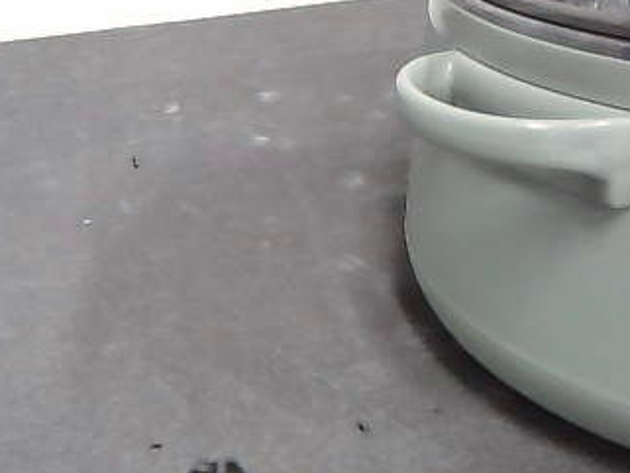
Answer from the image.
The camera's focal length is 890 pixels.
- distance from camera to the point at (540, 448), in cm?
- About 30.2 cm from the camera.
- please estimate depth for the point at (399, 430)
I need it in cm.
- 31.0 cm, roughly.
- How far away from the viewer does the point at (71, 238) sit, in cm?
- I'd say 44.0 cm.
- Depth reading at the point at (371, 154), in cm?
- The point at (371, 154) sits about 50.8 cm away.
